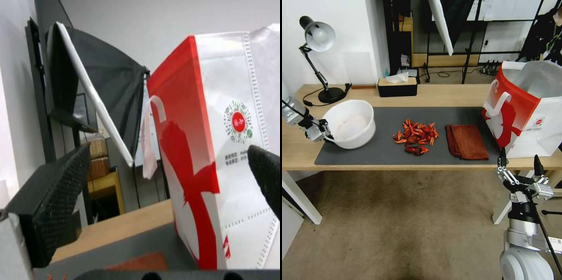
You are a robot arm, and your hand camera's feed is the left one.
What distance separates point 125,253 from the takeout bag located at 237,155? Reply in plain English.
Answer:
Roughly 42.8 centimeters in a straight line.
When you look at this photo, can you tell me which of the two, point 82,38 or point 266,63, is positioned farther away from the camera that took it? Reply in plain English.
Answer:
That would be point 82,38.
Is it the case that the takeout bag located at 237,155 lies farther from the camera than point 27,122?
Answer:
No
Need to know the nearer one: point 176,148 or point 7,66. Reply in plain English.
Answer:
Point 176,148 is nearer.
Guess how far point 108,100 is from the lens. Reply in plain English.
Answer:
120.7 centimeters or so.
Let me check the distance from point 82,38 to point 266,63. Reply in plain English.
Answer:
Around 106.5 centimeters.
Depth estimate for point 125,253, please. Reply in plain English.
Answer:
Close to 57.9 centimeters.
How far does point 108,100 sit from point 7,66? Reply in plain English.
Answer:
Best guess: 51.9 centimeters.
